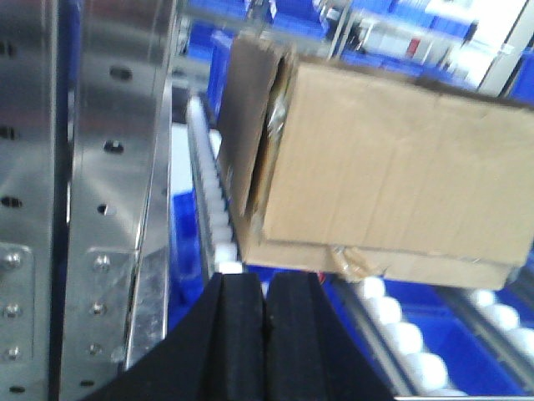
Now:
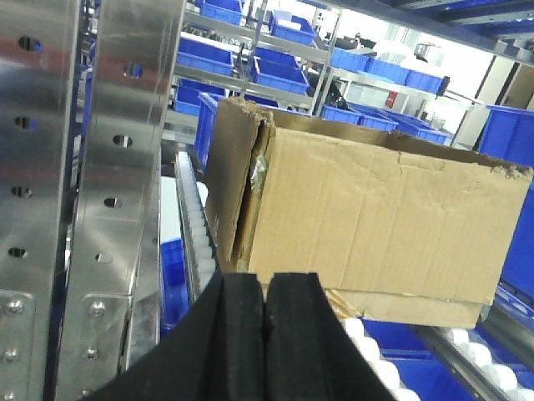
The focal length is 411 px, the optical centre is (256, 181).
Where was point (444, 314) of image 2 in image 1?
[470, 275]
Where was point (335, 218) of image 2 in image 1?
[360, 170]
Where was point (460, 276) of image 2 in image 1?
[492, 236]
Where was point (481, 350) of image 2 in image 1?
[506, 313]
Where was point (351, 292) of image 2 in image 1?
[373, 250]
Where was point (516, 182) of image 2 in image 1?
out of view
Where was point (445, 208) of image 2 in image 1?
[483, 161]
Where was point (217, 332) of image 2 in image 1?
on the gripper
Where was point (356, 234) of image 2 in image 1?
[382, 188]
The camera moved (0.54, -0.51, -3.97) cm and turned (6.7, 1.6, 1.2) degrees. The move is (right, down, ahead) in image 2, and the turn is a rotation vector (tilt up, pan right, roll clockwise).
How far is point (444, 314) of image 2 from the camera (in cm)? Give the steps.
Match in image 1: (470, 275)
Lens distortion: small
Corrected for the turn = (470, 275) rotated by (-6.7, -1.6, -1.2) degrees = (465, 321)
Disparity in x = 465 - 444 = 21 px
Pixels from centre = 465 - 256 = 209 px
Depth = (focal length * move right - pixels from centre * move ahead) / disparity = (411 * 0.54 - 209 * (-3.97)) / 21 = (221.94 - (-829.73)) / 21 = 1051.67 / 21 = 50.1 cm
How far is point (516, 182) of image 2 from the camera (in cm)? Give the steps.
Match in image 1: out of view, so can't triangulate
Depth: about 46.1 cm
